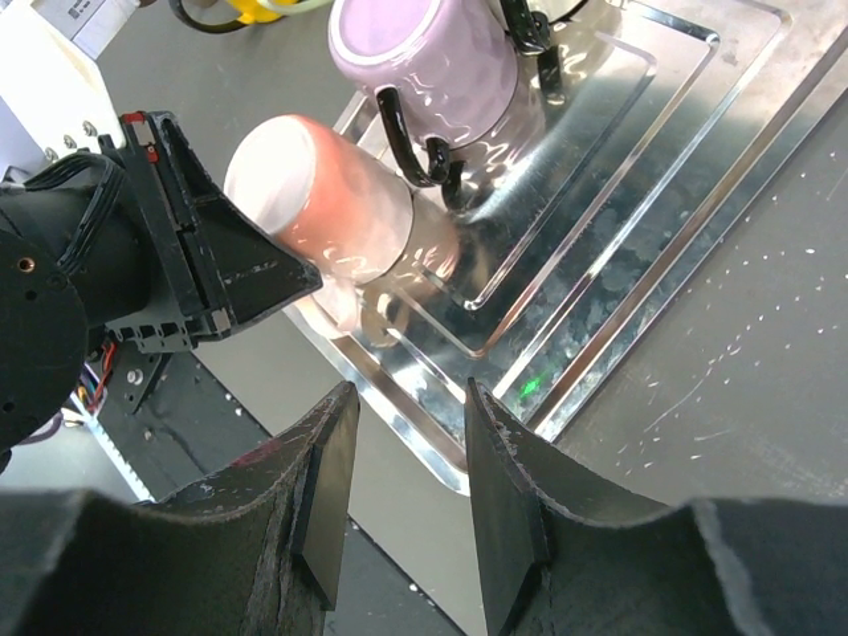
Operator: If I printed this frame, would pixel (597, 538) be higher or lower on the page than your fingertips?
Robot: lower
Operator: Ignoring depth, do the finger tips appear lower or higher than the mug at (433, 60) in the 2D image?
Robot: lower
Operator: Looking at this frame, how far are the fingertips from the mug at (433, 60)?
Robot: 195 millimeters
